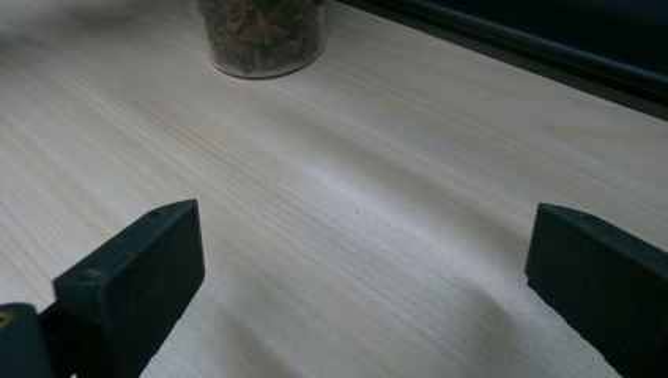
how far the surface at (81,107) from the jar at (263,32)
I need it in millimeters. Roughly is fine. 95
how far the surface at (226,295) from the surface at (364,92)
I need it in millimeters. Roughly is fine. 107
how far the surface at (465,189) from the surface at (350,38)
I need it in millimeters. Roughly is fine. 108
